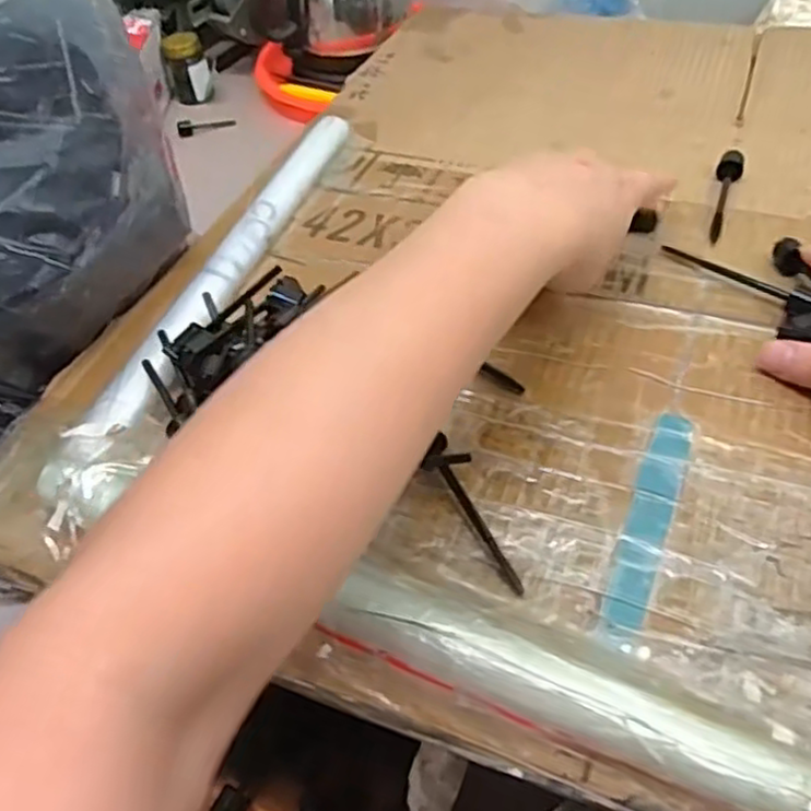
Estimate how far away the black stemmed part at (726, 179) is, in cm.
43.6
